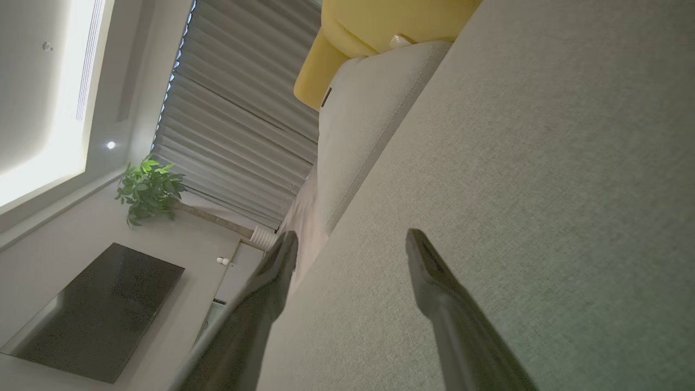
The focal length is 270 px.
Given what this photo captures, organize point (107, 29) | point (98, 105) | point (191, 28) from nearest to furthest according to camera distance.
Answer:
point (107, 29) < point (98, 105) < point (191, 28)

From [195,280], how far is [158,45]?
2833 mm

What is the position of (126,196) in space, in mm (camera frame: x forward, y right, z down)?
(3016, -2556, -242)

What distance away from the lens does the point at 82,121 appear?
8.263 ft

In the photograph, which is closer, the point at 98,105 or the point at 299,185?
the point at 98,105

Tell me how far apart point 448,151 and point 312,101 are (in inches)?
111.92

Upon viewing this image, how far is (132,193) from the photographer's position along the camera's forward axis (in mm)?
3023

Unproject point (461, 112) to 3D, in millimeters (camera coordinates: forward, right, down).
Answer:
(264, 113, -104)

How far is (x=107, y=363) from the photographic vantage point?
1871 millimetres

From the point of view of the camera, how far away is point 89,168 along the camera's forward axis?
3.044m

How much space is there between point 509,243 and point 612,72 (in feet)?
0.379

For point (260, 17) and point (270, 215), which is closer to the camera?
point (260, 17)

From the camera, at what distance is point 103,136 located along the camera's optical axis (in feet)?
9.966

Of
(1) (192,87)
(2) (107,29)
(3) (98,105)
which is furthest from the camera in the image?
(1) (192,87)

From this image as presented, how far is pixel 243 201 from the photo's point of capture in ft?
13.870

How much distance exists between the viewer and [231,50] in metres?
3.238

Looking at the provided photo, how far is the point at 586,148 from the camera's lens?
0.475 ft

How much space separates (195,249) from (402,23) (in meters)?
3.380

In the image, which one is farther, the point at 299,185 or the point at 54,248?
the point at 299,185

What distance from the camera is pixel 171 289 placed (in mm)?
2603

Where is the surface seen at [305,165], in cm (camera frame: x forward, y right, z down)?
(404.0, -63.4, -78.5)

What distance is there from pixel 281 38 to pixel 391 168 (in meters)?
3.690

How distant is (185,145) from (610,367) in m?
4.477
